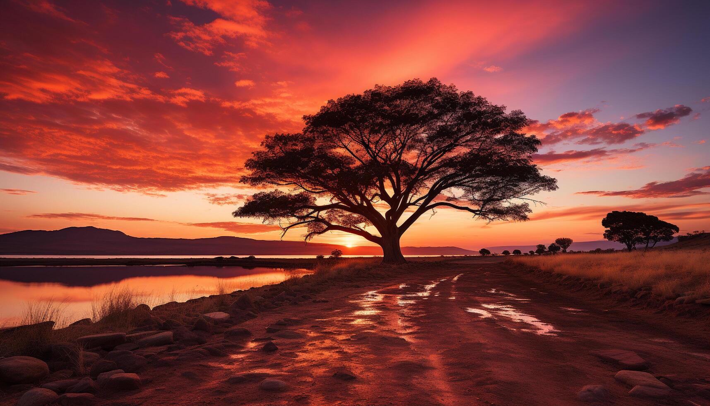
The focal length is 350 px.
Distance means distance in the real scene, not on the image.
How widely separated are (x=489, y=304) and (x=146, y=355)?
8.23m

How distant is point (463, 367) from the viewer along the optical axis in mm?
4340

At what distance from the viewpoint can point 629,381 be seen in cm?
392

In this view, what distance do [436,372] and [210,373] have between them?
2833mm

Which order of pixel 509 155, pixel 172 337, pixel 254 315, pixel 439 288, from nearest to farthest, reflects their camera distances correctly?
pixel 172 337 → pixel 254 315 → pixel 439 288 → pixel 509 155

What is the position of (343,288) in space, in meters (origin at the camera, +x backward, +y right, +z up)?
(-14.15, -0.48, -3.50)

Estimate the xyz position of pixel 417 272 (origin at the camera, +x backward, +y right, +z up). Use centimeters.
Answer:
(-2388, 429, -482)

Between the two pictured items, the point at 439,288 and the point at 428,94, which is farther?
the point at 428,94

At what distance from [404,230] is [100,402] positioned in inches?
1098

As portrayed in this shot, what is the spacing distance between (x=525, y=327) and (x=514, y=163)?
73.4ft

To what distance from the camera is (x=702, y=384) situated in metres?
3.88

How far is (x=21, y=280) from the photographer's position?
22.4 meters

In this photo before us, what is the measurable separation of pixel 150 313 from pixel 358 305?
16.6ft

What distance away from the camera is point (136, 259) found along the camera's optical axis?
53250 mm

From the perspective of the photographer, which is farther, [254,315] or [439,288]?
[439,288]

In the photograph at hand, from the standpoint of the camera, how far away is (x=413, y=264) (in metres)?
30.8

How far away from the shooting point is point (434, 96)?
90.9 ft

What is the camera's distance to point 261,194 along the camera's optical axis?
2736 cm

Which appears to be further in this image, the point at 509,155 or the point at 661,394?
the point at 509,155

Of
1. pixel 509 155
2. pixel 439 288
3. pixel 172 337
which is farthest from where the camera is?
pixel 509 155

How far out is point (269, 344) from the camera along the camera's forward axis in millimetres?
5359

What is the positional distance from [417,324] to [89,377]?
206 inches

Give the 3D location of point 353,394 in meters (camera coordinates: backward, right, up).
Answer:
(-3.59, -0.01, -1.99)
